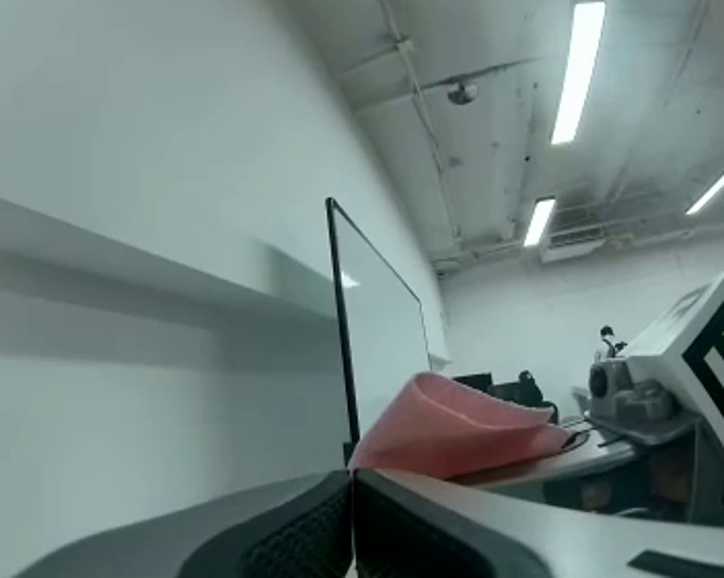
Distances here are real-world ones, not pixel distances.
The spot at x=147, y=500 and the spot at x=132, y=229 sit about 18 inches from each other.
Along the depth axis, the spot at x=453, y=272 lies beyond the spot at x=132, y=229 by 200 inches.
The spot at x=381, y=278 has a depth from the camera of 41 inches.
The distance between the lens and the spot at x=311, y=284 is 34 inches.
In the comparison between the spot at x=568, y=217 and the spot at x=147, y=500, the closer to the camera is the spot at x=147, y=500.
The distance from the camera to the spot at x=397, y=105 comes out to 85 inches.
